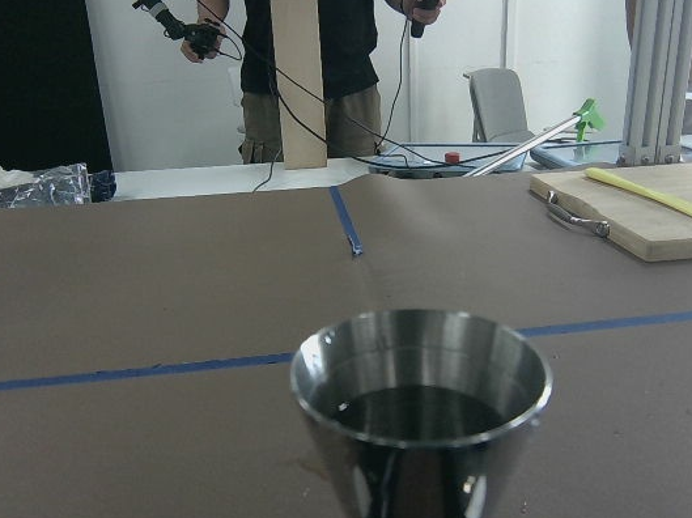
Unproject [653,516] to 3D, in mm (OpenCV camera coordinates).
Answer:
(117, 98, 229)

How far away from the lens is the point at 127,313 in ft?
1.399

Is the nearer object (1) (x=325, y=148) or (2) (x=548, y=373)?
(2) (x=548, y=373)

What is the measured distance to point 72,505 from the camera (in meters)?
0.254

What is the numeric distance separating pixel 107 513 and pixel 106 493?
0.013m

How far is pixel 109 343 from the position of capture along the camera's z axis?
38.6cm

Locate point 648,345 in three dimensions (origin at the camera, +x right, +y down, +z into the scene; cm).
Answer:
(17.3, 5.0, 34.5)

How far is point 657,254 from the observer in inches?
17.86

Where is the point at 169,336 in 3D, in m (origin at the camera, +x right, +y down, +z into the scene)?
(-0.112, 0.049, 0.389)

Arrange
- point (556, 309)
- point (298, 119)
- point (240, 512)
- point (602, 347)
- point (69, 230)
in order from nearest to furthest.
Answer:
point (240, 512) → point (602, 347) → point (556, 309) → point (69, 230) → point (298, 119)

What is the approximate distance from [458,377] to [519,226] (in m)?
0.371

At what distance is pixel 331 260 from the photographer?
1.642ft

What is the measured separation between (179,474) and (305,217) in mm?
378

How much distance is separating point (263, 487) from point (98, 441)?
0.299ft

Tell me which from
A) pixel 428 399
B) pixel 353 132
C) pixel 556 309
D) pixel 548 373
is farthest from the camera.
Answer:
pixel 353 132

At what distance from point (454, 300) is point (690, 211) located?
24.4cm

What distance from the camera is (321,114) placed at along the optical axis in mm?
1281

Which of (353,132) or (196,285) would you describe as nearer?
(196,285)

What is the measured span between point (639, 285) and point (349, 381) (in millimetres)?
293

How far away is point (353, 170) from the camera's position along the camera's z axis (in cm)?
127.6

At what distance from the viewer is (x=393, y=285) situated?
0.445 meters

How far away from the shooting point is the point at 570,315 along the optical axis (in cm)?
38.5
